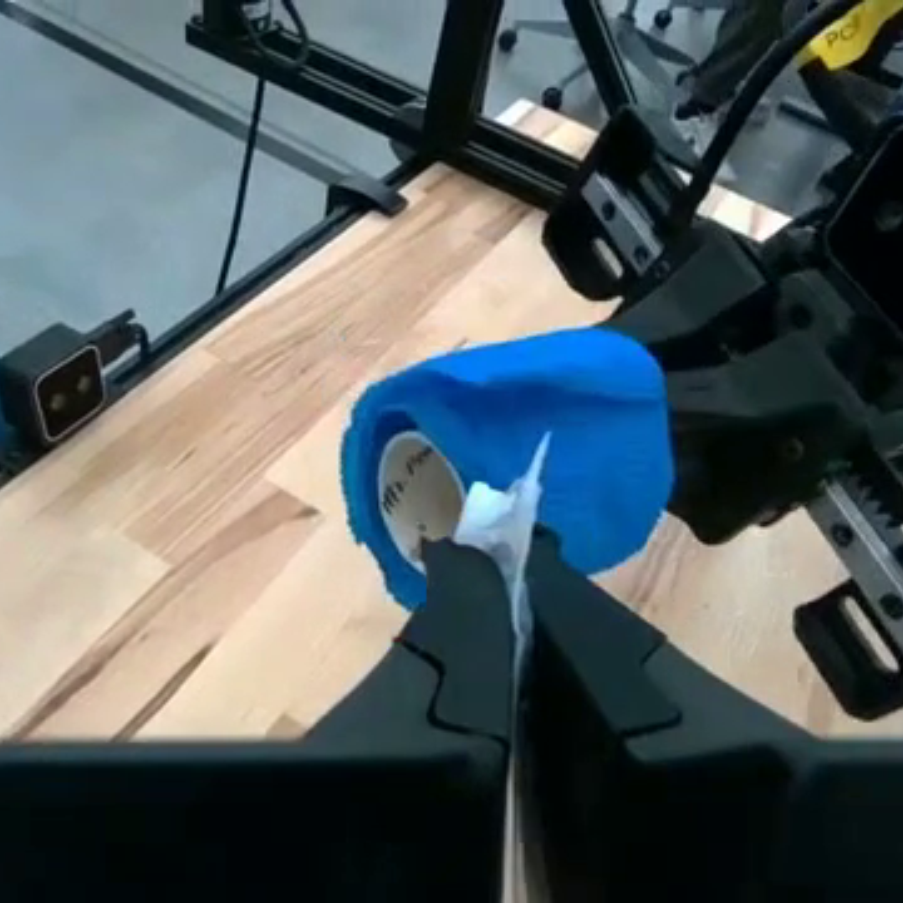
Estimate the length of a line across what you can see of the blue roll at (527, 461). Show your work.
Real size: about 6.8 cm
Opposite edges: (347, 497), (667, 434)
Apparent size = sqrt((667 - 347)^2 + (497 - 434)^2) = 326 px
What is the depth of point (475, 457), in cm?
14.8
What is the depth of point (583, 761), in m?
0.07
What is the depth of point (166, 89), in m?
2.23
